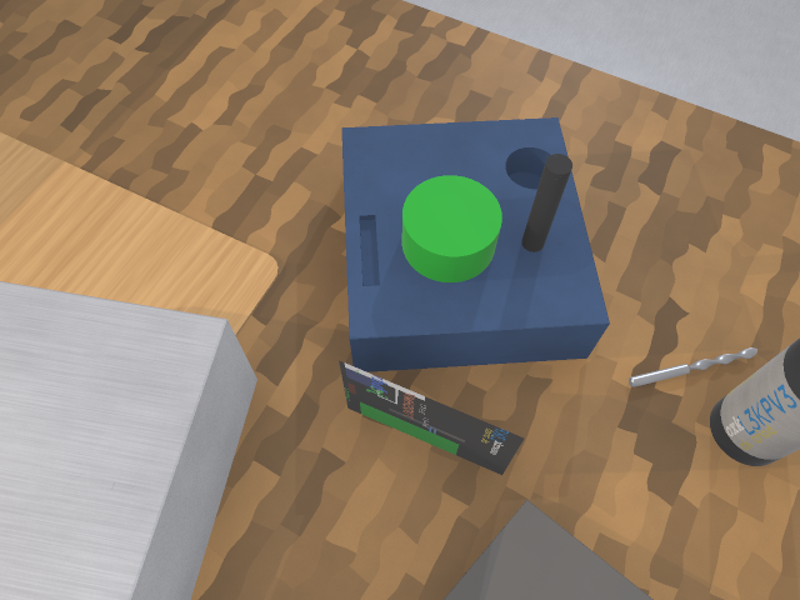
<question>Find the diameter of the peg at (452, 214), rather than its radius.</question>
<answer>Roughly 5cm</answer>
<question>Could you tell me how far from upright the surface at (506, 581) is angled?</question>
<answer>Roughly 77 degrees</answer>
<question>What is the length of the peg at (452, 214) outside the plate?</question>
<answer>Roughly 3cm</answer>
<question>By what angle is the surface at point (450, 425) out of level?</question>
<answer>Roughly 90 degrees</answer>
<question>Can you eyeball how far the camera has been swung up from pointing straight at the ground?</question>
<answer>Roughly 29 degrees</answer>
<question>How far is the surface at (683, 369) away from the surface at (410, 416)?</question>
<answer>Roughly 17cm</answer>
